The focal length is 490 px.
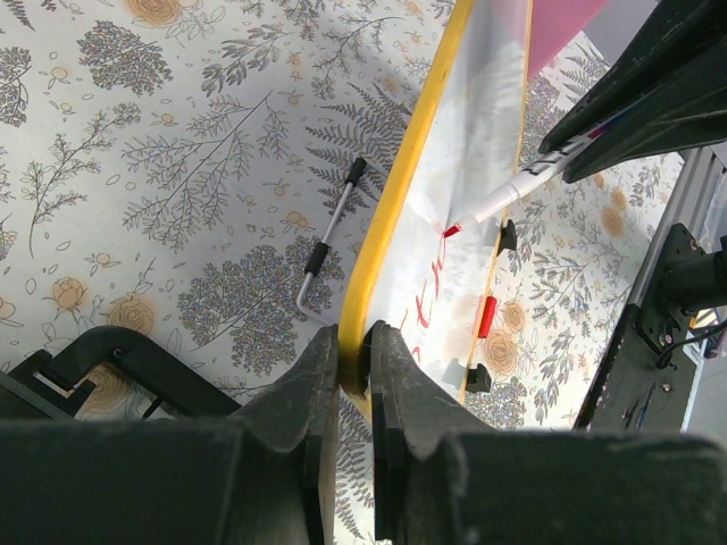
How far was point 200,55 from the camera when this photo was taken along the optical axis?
390 millimetres

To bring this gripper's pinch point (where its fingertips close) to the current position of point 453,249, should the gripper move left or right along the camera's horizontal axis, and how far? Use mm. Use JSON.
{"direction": "right", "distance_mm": 45}

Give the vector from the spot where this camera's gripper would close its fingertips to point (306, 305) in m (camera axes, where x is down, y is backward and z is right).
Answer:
(0.005, -0.223, -0.043)

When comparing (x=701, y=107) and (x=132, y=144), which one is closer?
(x=701, y=107)

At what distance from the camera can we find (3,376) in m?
0.232

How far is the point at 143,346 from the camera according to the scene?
0.965 feet

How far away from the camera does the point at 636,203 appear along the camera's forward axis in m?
0.623

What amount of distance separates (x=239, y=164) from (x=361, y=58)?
7.07 inches

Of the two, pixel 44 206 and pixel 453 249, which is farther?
pixel 44 206

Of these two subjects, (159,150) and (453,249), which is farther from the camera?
(159,150)

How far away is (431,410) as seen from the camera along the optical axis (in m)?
0.080

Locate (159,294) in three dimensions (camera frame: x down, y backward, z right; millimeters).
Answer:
(15, -325, -136)

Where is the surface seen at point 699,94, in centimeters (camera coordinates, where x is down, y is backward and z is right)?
(-6.3, -17.2, 12.0)

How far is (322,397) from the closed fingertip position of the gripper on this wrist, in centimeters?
6.2

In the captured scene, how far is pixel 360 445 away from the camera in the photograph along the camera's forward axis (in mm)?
359

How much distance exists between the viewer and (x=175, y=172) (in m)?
0.354

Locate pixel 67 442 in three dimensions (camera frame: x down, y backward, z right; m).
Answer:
(0.012, -0.033, -0.020)

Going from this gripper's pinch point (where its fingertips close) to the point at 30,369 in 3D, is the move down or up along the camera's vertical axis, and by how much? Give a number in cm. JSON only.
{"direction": "down", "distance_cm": 2.8}

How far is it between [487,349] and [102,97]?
1.206 ft

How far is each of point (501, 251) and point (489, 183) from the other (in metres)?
0.215

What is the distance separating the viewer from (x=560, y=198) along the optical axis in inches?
21.75

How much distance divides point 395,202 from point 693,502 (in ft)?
0.387

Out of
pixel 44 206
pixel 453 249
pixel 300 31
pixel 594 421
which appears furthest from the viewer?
pixel 594 421

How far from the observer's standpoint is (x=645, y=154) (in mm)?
208

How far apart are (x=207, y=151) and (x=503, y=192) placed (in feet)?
0.807

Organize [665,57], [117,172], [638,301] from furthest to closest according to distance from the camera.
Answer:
[638,301] > [117,172] > [665,57]

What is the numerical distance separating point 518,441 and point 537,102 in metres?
0.621
